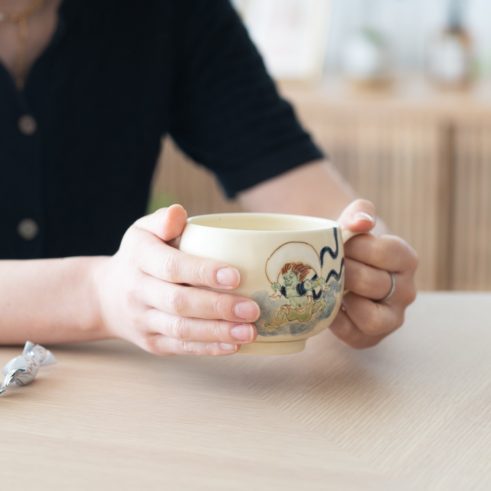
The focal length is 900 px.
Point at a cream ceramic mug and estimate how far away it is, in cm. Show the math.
Pixel: (278, 270)
Opposite edges: (207, 214), (332, 319)
Apparent size = √((332 − 207)² + (319 − 214)²) = 163 px
Actual size ≈ 9.6 cm
Distance from the camera = focal length × actual size / apparent size = 900 × 9.6 / 163 = 53.0 cm
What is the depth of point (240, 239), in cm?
51.6
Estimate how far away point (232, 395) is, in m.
0.534
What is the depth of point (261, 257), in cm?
51.6
